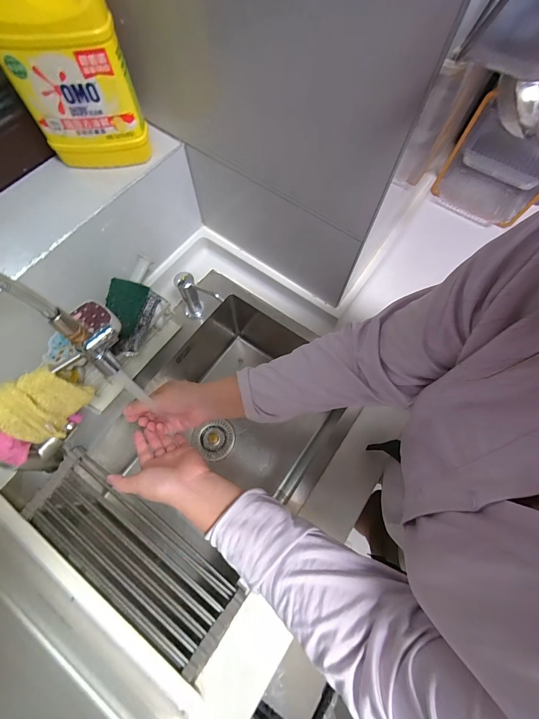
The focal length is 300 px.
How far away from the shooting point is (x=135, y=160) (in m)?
0.496

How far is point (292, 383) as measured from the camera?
1.283ft

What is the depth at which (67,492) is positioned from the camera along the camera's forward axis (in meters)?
0.522

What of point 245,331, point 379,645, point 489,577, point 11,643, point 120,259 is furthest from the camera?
point 245,331

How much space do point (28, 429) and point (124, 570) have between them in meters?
0.279

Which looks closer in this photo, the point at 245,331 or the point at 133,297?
the point at 133,297

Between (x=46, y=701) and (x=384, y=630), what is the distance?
0.437 meters

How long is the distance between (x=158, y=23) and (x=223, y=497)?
0.611m

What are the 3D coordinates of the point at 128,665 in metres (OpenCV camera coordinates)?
(-0.201, 0.437, 0.431)

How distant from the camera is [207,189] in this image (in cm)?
60.8

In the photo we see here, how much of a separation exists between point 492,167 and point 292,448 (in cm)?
86.9

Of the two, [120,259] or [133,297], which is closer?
[133,297]

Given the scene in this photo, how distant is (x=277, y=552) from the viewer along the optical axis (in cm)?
30.7

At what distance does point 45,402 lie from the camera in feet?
1.255

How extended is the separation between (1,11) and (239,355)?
26.47 inches

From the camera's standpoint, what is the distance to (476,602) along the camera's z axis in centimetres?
19.7

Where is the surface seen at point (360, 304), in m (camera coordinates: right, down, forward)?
(0.224, -0.135, 0.738)

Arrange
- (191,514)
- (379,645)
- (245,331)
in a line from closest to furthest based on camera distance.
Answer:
(379,645) → (191,514) → (245,331)

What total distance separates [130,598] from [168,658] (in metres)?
0.100

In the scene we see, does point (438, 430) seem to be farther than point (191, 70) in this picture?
No

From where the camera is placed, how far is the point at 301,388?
1.285ft

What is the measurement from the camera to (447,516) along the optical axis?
25.6 centimetres

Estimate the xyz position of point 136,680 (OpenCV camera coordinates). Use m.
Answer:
(-0.187, 0.452, 0.425)
